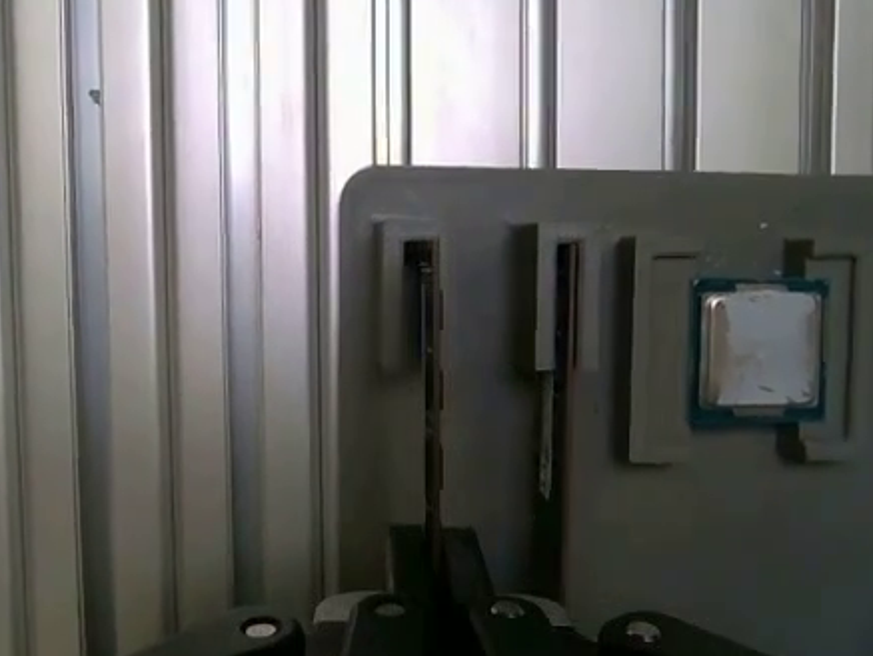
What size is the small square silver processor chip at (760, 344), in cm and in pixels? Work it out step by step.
Actual size: about 3.2 cm
Opposite edges: (759, 410), (762, 284)
Size in the image = sqrt((762 - 759)^2 + (410 - 284)^2) = 126 px
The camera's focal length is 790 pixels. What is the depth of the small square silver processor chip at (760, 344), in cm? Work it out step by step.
Depth = focal length * actual size / size in the image = 790 * 3.2 / 126 = 20.1 cm
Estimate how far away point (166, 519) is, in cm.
20.8
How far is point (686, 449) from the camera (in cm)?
19.9
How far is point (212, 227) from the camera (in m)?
0.204
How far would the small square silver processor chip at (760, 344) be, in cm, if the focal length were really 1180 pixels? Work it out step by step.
Depth = focal length * actual size / size in the image = 1180 * 3.2 / 126 = 30.0 cm
